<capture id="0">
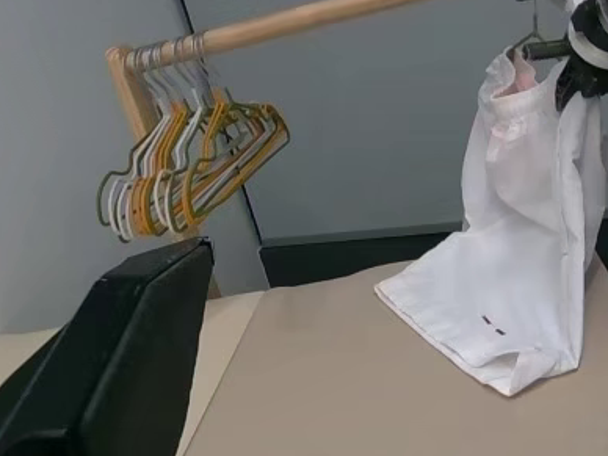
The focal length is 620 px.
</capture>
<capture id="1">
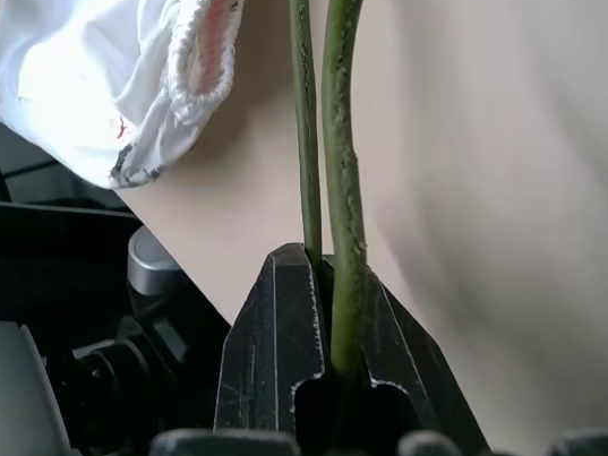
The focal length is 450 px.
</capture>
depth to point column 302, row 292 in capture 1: 7.0 cm
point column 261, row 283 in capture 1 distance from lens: 7.4 cm
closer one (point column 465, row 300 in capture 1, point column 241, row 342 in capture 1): point column 241, row 342 in capture 1
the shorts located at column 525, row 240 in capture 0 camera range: 63.9 cm
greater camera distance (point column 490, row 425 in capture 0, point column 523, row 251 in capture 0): point column 523, row 251 in capture 0
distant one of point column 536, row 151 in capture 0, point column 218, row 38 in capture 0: point column 218, row 38 in capture 0
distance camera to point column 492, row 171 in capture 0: 63.9 cm
